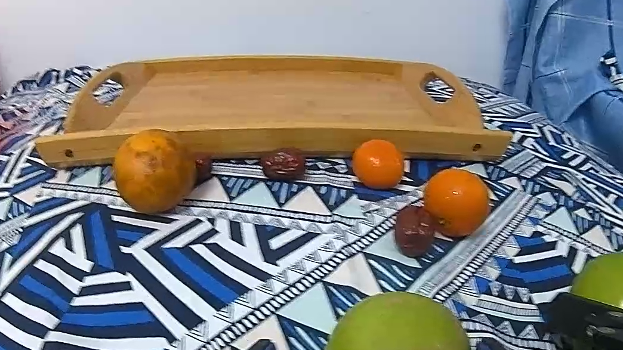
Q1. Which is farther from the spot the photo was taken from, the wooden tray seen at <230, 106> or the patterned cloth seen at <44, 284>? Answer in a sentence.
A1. Comparing the patterned cloth seen at <44, 284> and the wooden tray seen at <230, 106>, the more distant object is the wooden tray.

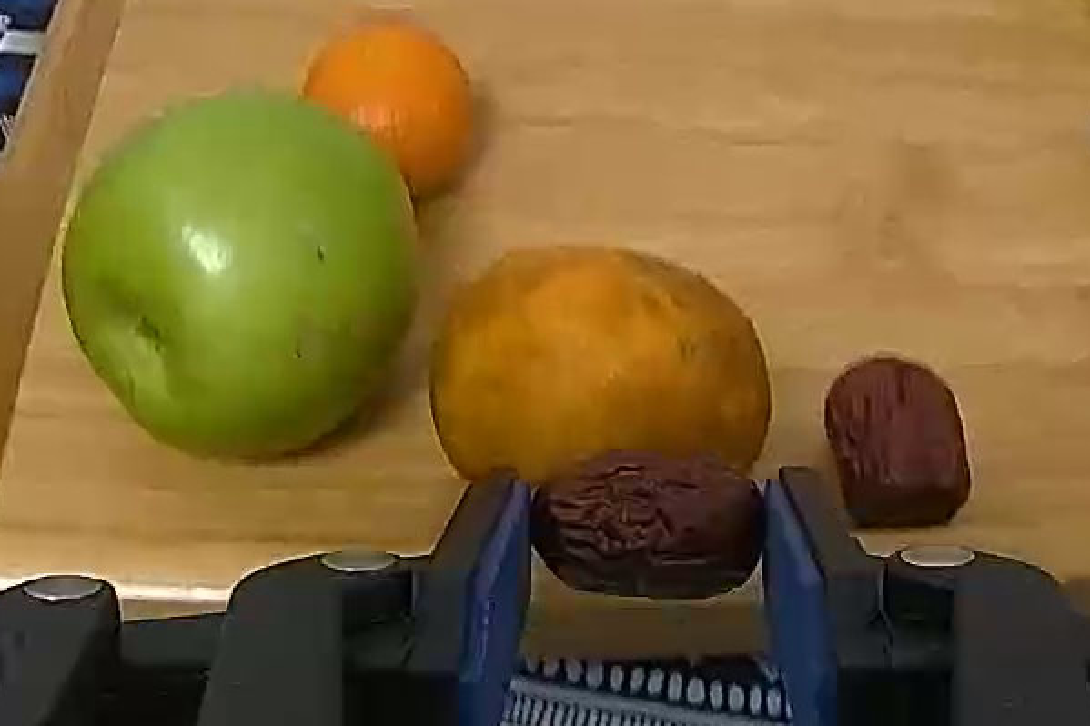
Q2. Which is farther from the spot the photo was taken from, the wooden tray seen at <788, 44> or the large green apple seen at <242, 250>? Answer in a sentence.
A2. Comparing the large green apple seen at <242, 250> and the wooden tray seen at <788, 44>, the more distant object is the wooden tray.

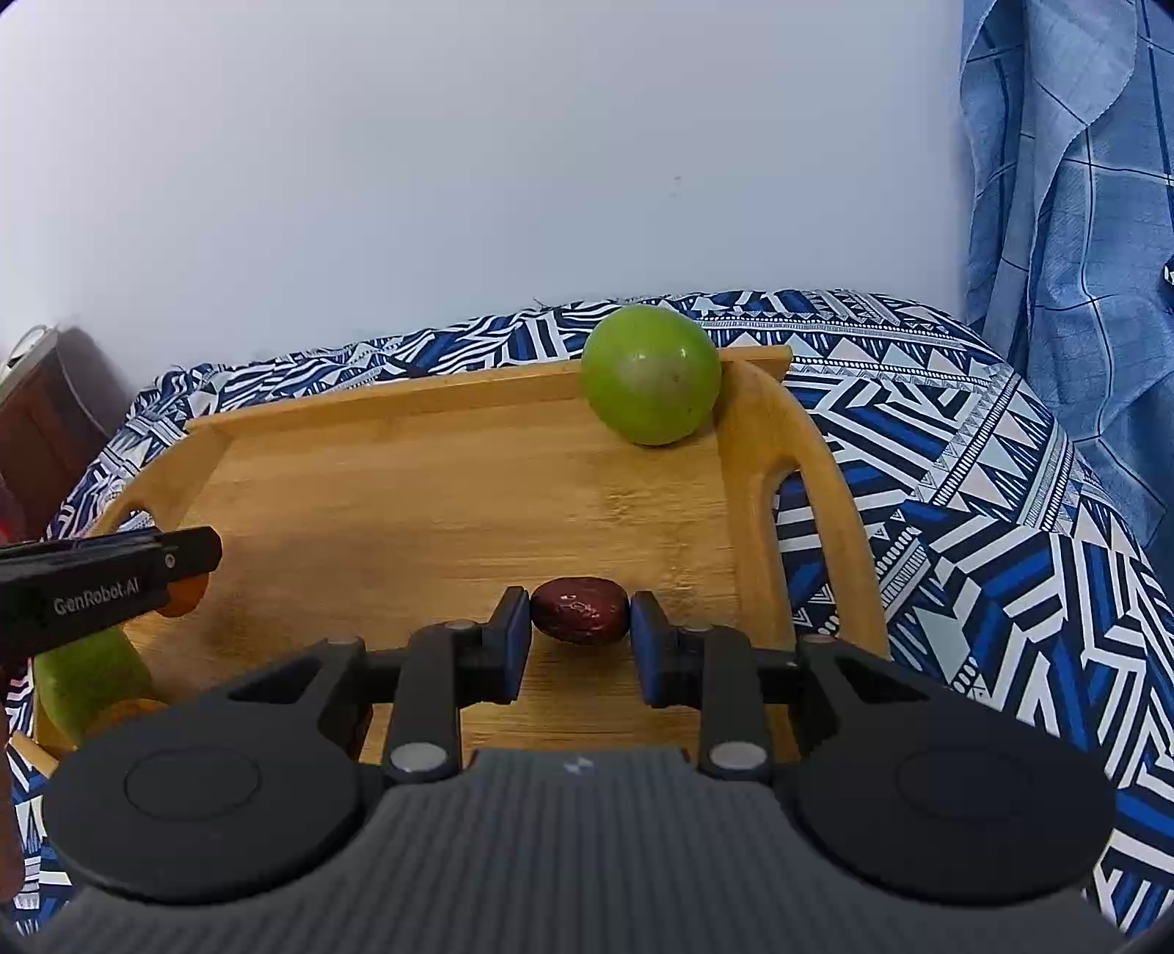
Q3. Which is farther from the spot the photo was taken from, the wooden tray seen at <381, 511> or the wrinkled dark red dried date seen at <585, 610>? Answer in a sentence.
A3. Comparing the wrinkled dark red dried date seen at <585, 610> and the wooden tray seen at <381, 511>, the more distant object is the wooden tray.

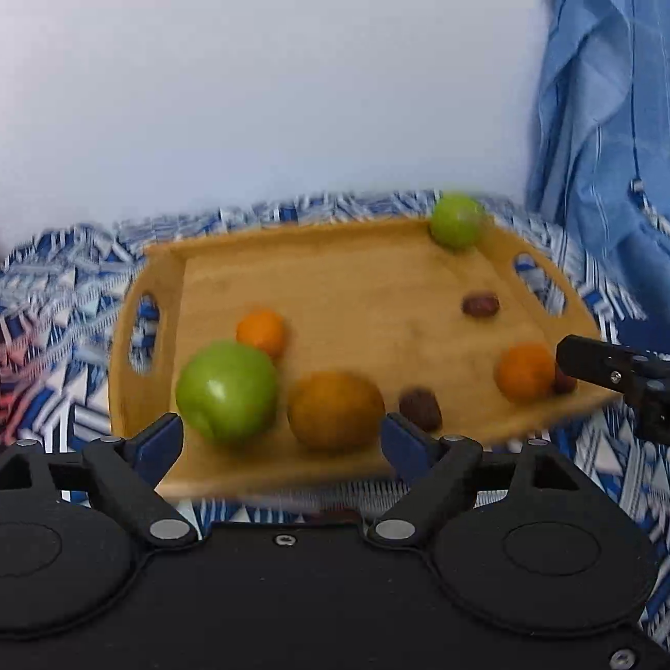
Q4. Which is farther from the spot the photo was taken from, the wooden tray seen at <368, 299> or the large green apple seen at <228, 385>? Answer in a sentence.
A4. Comparing the large green apple seen at <228, 385> and the wooden tray seen at <368, 299>, the more distant object is the wooden tray.

